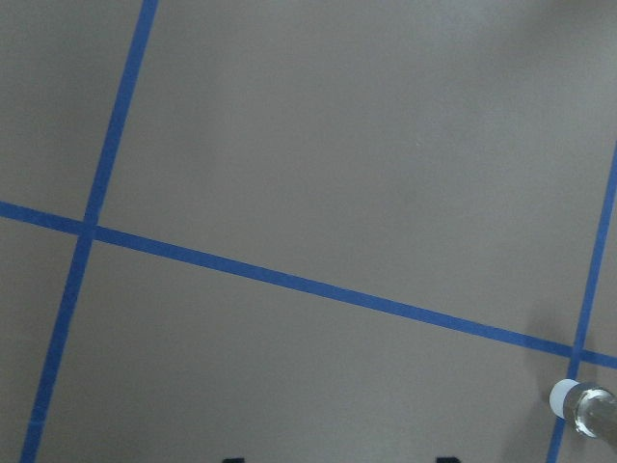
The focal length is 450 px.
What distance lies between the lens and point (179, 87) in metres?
0.324

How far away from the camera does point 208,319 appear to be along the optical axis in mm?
330

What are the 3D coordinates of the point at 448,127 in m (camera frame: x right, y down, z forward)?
(0.113, -0.085, 0.359)

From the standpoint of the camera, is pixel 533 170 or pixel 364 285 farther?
pixel 533 170

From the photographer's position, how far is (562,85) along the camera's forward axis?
375mm

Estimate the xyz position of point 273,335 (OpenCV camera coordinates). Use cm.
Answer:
(-2.6, 7.7, 33.8)

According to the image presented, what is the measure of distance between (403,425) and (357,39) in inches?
12.03

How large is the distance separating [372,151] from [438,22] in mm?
117

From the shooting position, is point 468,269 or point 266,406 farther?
point 468,269

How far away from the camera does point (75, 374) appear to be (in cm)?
31.5

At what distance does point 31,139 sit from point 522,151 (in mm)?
373

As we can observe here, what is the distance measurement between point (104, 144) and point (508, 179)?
1.029 feet

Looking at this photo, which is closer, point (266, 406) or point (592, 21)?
point (266, 406)

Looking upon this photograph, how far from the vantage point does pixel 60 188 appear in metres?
0.312

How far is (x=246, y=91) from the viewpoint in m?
0.332

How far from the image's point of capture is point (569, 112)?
1.236ft

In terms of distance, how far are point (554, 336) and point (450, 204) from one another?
14.5 cm

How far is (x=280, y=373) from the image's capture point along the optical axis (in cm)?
33.9

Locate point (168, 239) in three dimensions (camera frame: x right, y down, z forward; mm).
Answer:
(-101, 4, 324)

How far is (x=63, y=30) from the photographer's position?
0.311m

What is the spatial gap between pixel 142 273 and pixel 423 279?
0.703 ft
